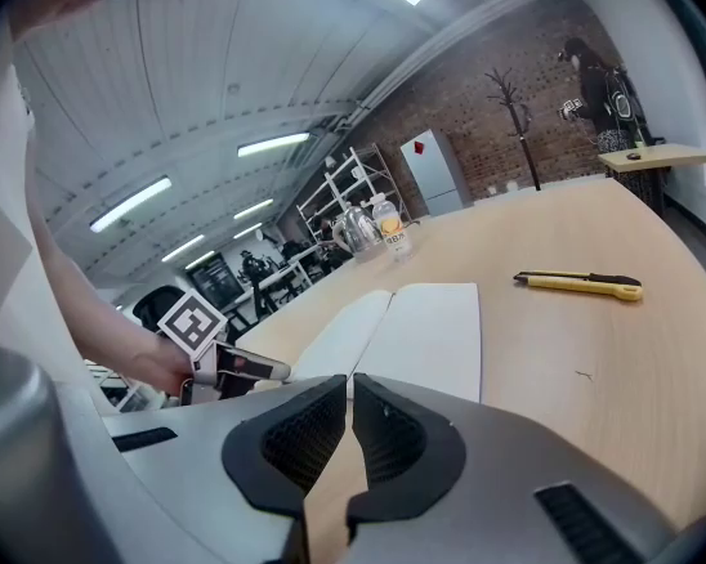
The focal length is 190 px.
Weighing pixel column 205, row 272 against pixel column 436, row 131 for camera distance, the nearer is pixel column 436, row 131.
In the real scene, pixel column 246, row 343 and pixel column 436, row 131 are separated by 301 cm, point to point.
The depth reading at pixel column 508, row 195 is 218 cm.
